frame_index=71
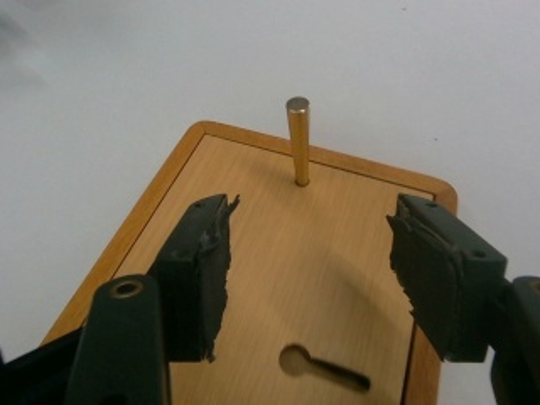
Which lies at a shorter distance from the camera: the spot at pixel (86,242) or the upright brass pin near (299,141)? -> upright brass pin near (299,141)
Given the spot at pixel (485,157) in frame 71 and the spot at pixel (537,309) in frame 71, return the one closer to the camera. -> spot at pixel (537,309) in frame 71
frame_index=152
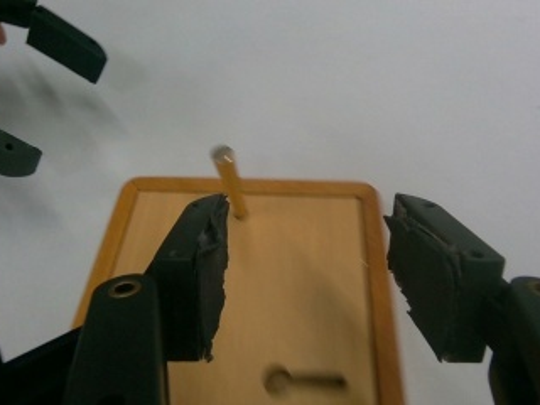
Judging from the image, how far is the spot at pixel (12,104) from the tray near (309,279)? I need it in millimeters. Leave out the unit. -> 219
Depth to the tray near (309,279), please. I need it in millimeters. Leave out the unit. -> 164
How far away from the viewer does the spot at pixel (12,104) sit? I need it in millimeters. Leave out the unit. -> 236
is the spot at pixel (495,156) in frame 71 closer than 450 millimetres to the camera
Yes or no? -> yes
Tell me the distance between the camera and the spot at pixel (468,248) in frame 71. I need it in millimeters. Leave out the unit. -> 72
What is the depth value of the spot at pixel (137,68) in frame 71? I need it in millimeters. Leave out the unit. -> 227
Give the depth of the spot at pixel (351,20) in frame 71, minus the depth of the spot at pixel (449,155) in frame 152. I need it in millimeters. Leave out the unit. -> 48
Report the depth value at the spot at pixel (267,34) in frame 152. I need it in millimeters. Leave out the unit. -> 271
